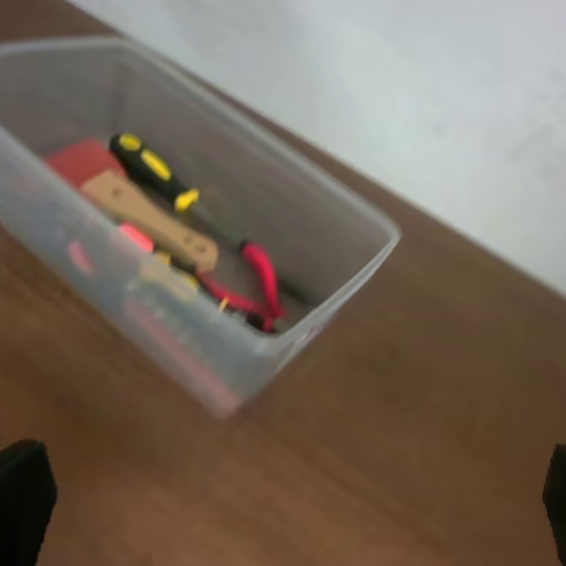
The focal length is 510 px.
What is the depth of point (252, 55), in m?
0.652
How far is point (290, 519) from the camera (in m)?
0.314
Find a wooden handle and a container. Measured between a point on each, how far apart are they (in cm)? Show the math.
Wooden handle: pixel (109, 189), depth ≈ 44.2 cm
Container: pixel (36, 95), depth ≈ 41.9 cm
Gap in the image plane ≈ 9.1 cm
Depth gap = 44.2 - 41.9 = 2.3 cm
Straight-line distance = sqrt(gap in the image plane^2 + depth gap^2) = sqrt(9.1^2 + 2.3^2) = 9.4 cm
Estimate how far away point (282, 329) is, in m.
0.421
